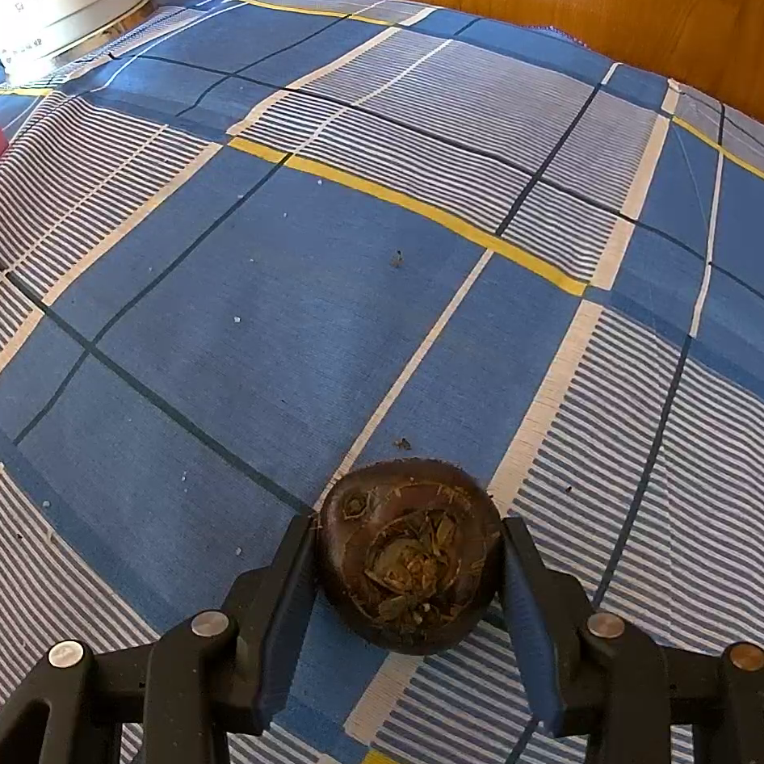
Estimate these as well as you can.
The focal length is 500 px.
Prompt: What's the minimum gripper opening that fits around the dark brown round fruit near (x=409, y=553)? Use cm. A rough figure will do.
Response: 4 centimetres

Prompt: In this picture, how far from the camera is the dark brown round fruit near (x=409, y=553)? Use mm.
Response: 101 millimetres

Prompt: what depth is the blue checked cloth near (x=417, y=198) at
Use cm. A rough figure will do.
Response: 18 centimetres

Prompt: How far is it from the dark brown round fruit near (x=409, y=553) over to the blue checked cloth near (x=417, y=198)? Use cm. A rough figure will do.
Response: 13 centimetres

